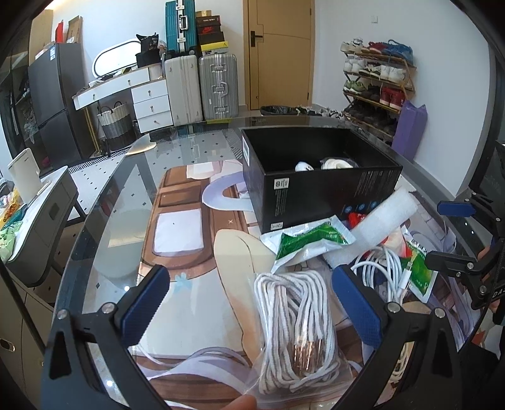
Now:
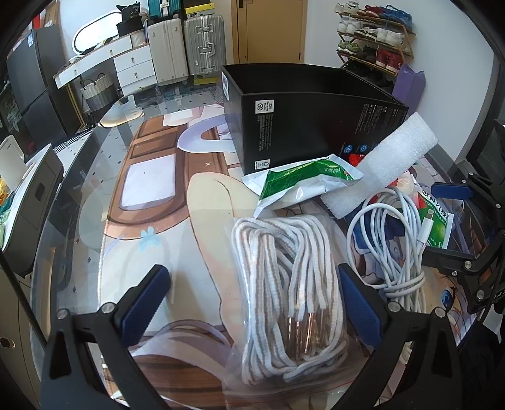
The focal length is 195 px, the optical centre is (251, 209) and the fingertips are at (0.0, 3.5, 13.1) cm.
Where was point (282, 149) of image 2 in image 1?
[294, 214]
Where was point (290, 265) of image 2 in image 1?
[297, 307]
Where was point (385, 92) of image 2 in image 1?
[385, 146]
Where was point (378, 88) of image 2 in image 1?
[378, 143]
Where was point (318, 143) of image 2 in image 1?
[323, 207]
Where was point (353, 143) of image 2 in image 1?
[352, 204]
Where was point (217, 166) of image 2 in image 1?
[238, 224]
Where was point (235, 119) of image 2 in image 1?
[253, 180]
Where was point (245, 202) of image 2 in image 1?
[262, 258]
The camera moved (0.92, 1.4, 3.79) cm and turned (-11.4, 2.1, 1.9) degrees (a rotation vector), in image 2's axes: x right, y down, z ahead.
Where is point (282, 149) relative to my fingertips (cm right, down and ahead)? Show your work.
Same point in image 1: (294, 214)
Lens distortion: too large to triangulate
Estimated depth ≈ 14.8 cm
Right of the camera ≈ 2.5 cm
Down from the camera ≈ -4.8 cm
Offset = (right, down, depth) - fingertips = (2.5, -4.8, 14.8) - (0.0, 3.5, 13.1) = (2.5, -8.3, 1.7) cm
If I closed now, would that point be between the fingertips? no
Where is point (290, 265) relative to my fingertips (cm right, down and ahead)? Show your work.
Same point in image 1: (297, 307)
Lens distortion: too large to triangulate
Estimated depth ≈ 9.8 cm
Right of the camera ≈ 2.1 cm
Down from the camera ≈ 2.9 cm
Offset = (right, down, depth) - fingertips = (2.1, 2.9, 9.8) - (0.0, 3.5, 13.1) = (2.1, -0.6, -3.3) cm
If I closed now, would that point be between the fingertips? maybe
